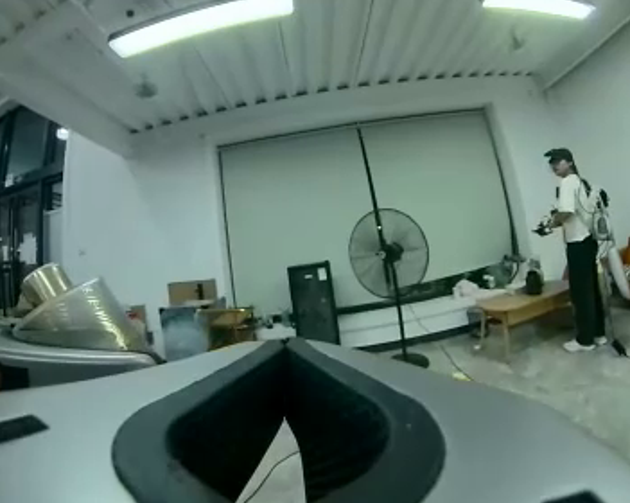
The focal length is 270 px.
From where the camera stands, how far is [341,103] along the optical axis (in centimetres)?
266.2

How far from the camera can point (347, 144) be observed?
114.52 inches

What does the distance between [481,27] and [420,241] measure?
2043 millimetres

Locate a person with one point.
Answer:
(578, 248)

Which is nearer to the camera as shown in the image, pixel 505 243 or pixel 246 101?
pixel 246 101

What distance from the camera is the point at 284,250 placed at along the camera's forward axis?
2921 mm

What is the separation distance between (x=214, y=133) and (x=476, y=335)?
350.5 centimetres

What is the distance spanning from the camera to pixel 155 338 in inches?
108.13

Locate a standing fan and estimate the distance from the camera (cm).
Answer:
(388, 255), 232.4 cm

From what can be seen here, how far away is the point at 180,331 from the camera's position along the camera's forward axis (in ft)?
7.223

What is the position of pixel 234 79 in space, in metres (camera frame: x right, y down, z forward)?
(-0.738, -1.589, 2.131)

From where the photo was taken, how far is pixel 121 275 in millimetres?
2741

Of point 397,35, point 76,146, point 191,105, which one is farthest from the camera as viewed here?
point 76,146

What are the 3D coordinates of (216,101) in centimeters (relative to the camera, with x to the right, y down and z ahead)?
(-102.1, -155.3, 242.7)

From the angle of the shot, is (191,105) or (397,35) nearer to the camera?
(397,35)

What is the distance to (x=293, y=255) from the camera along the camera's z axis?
9.588ft

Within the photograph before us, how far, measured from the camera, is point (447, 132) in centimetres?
291.1

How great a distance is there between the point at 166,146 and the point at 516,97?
4.364 meters

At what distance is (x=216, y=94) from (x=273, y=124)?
27.19 inches
